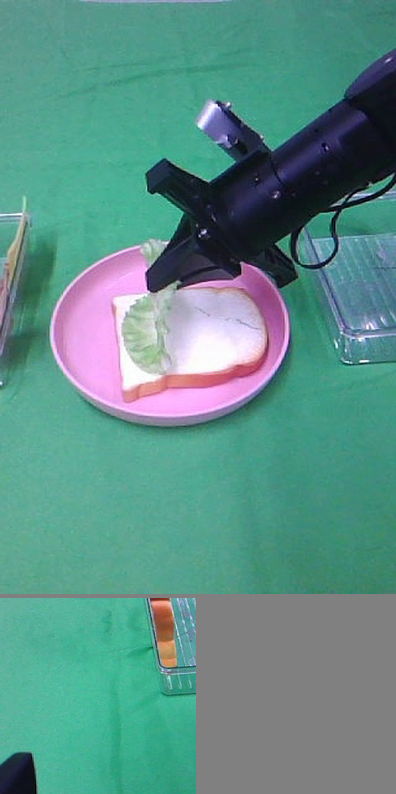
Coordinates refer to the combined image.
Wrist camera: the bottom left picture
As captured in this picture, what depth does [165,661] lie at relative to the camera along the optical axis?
1.467ft

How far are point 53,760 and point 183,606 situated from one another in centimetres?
26.9

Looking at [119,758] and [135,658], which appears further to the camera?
[135,658]

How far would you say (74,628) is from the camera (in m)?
0.52

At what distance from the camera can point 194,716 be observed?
0.42 metres

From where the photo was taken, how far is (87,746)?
0.41 metres

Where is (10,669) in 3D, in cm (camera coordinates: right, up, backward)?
(-10.1, 3.1, -48.1)

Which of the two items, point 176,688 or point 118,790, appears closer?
point 118,790

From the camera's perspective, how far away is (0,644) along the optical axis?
1.663ft

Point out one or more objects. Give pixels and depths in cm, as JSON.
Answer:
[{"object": "green cloth", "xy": [34, 657], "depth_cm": 49.0}]

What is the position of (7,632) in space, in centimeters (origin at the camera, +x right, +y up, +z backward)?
(-11.3, 7.9, -51.8)

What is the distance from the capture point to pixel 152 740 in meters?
0.41

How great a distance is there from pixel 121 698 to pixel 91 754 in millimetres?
74

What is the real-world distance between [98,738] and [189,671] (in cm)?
11.7

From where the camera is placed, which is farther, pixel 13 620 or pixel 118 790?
pixel 13 620

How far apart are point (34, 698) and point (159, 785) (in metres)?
0.17

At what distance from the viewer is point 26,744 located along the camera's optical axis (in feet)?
1.37

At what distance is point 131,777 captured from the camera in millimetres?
387
